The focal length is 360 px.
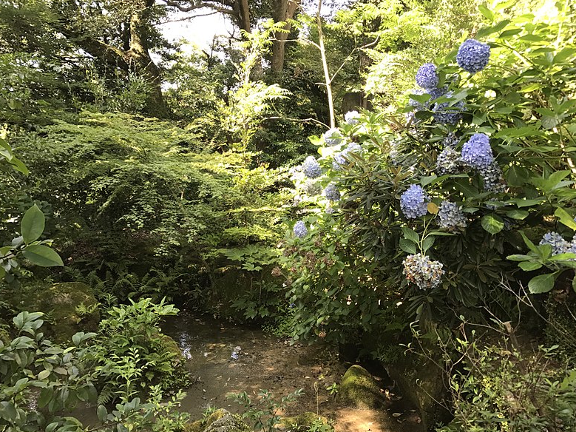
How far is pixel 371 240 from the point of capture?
1.97 m

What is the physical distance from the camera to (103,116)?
5.25 metres

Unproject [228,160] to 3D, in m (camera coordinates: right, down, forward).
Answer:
(-0.92, -0.86, 5.52)

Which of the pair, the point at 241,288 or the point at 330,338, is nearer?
the point at 330,338

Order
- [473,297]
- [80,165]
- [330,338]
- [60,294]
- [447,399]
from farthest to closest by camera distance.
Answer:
[80,165] > [60,294] > [330,338] > [447,399] > [473,297]

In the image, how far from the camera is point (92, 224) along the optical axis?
535cm

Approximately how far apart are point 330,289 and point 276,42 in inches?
321

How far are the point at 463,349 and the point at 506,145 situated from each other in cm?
111

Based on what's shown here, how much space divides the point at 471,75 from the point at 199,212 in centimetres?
400

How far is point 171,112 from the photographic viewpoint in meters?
9.04

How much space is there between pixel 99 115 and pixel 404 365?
5.13m

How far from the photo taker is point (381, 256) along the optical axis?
6.29ft

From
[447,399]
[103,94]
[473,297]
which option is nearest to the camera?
[473,297]

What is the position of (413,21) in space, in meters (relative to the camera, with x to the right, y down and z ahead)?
(2.11, -3.25, 5.96)

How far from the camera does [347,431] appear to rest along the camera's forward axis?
259 cm

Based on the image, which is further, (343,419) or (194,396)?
(194,396)

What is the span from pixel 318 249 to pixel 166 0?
870 centimetres

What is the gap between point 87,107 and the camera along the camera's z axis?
629 centimetres

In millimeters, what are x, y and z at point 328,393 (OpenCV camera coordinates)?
(361, 1572, 3158)

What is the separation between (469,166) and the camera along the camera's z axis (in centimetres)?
154

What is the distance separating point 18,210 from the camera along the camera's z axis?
3.25 metres

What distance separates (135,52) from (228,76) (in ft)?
7.54
